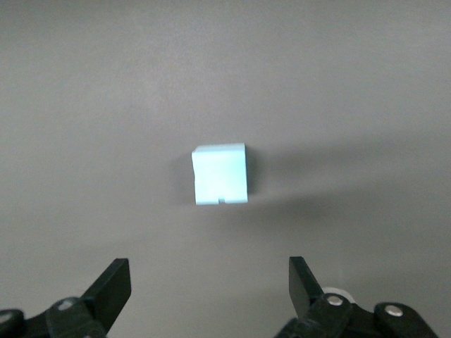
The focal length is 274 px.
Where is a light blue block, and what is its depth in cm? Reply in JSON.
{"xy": [220, 174], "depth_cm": 31.8}
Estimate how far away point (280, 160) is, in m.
0.366
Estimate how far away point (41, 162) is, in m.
0.382
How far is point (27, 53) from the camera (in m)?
0.354
